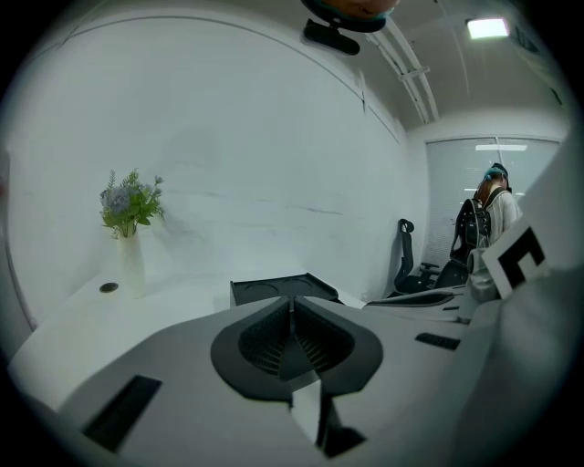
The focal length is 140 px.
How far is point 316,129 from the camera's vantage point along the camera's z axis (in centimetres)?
60.0

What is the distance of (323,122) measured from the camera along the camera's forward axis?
61.9 centimetres

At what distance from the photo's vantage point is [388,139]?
107.4cm

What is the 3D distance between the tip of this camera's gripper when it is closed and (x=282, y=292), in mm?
208

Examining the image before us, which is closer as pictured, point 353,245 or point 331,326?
point 331,326

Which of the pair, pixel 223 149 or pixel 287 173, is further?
pixel 287 173

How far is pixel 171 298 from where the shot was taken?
276 mm

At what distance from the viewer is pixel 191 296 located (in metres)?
0.311

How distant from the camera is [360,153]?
81.8 cm

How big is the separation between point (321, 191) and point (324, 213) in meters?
0.112

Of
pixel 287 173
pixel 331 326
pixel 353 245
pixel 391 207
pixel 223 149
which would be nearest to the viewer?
pixel 331 326

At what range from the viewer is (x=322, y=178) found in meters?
0.659

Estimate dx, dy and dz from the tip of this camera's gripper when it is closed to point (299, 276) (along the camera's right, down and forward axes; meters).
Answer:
(0.014, 0.077, 0.279)

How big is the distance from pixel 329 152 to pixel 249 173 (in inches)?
18.07

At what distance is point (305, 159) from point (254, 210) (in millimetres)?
337

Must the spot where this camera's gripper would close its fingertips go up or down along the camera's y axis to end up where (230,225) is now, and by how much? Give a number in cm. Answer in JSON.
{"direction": "up", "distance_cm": 7.6}

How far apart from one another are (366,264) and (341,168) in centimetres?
76.3

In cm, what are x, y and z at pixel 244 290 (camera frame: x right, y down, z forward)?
(-10.6, 12.9, 28.1)

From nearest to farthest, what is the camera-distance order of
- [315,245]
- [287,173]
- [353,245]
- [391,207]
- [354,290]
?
[287,173] < [315,245] < [353,245] < [354,290] < [391,207]

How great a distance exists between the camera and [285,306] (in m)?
0.091

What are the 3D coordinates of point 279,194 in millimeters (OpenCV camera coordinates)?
(-51, -153, 549)

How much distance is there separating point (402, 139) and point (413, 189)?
0.759 m

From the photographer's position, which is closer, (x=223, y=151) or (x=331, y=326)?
(x=331, y=326)

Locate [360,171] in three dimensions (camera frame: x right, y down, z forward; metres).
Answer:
(0.464, -0.407, 0.833)

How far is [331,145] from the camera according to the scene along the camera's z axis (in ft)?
2.192

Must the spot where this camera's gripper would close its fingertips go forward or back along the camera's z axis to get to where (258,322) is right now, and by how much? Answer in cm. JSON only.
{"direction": "back", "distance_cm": 4.5}

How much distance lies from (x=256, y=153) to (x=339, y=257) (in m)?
0.710
